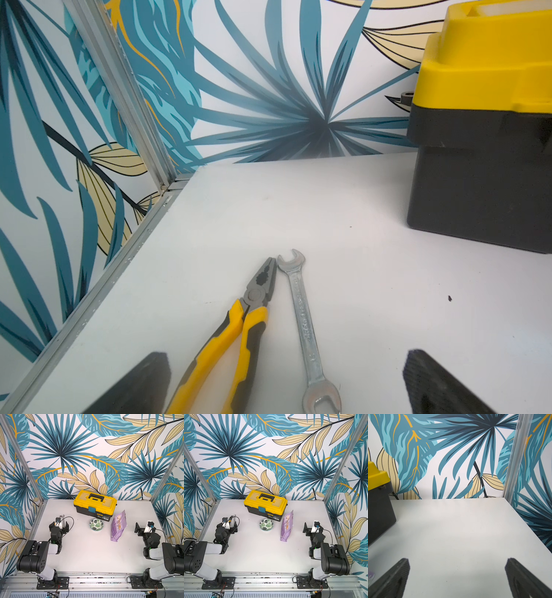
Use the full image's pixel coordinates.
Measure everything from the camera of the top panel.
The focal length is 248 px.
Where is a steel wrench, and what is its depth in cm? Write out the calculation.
Position in the image: (301, 318)
Endpoints: (285, 260), (321, 402)
Apparent size = √((321 - 285)² + (402 - 260)²) = 146 px
Physical size ≈ 12.1 cm
Distance = focal length · physical size / apparent size = 248 · 12.1 / 146 = 20.6 cm
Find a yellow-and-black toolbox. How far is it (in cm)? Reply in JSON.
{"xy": [526, 172], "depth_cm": 19.5}
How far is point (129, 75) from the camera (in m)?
0.388
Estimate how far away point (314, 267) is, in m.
0.261
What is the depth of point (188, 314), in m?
0.238
